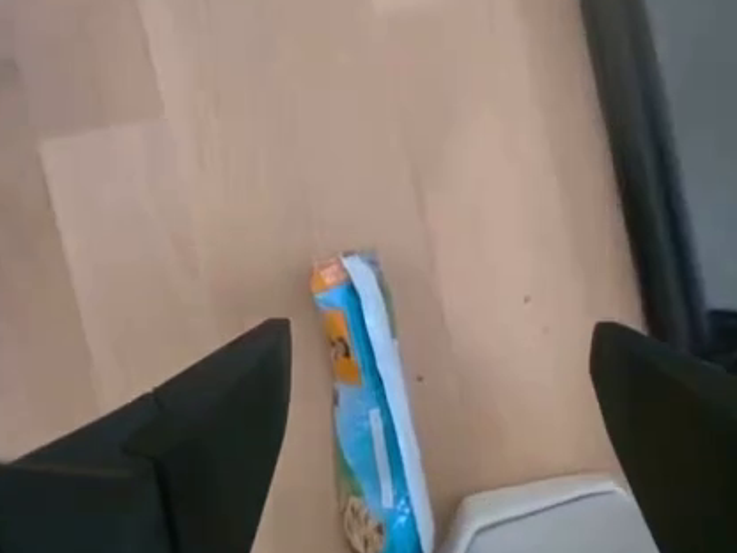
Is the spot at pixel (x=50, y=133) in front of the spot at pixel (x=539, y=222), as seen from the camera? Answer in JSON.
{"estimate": true}
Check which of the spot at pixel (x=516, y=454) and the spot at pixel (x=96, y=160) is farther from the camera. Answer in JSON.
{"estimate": "spot at pixel (x=516, y=454)"}
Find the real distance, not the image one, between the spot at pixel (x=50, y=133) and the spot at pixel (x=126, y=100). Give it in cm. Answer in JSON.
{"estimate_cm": 3.1}
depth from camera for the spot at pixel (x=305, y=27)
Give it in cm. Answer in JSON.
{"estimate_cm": 23.9}
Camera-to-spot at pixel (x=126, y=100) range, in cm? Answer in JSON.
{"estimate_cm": 22.5}
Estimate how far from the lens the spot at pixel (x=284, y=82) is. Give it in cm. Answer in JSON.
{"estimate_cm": 23.7}
